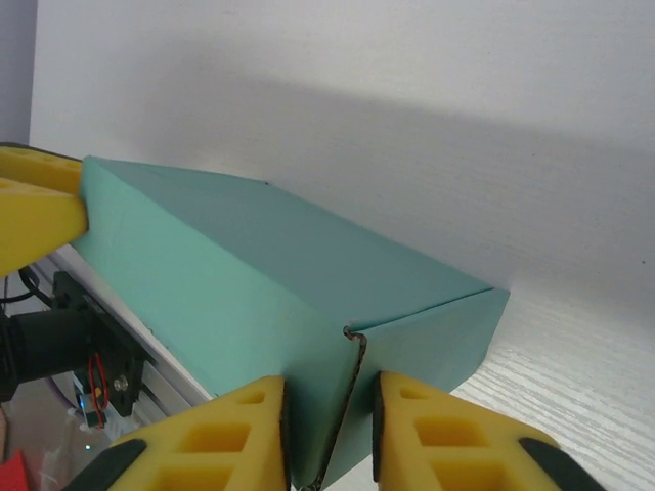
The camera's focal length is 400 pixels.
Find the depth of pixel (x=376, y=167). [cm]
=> 19
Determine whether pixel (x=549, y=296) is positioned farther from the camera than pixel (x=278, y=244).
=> yes
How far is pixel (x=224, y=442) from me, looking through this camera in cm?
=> 7
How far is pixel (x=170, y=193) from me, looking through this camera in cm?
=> 15
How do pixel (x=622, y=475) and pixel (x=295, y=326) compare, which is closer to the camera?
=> pixel (x=295, y=326)
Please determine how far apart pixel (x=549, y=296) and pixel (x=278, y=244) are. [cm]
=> 10
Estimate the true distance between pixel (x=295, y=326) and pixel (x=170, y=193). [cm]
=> 9
